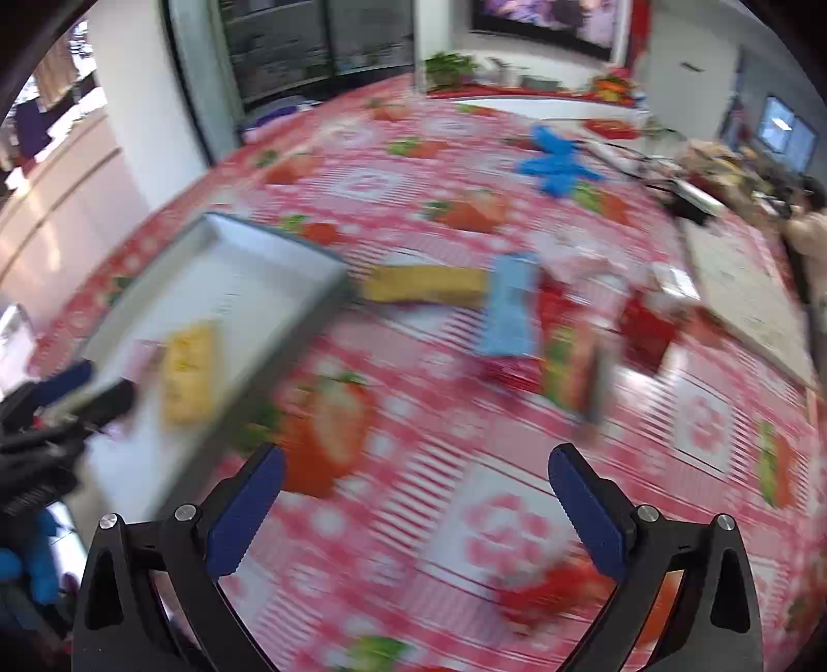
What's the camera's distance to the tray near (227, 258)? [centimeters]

Close to 25.8 cm.

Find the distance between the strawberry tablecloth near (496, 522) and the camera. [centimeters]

Approximately 14.8 cm.

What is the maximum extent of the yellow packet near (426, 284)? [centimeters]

I'd say 8.7 cm.

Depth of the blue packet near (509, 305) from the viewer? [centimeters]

Looks like 19.1 cm.

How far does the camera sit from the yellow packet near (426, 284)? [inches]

I'd say 8.4 in.

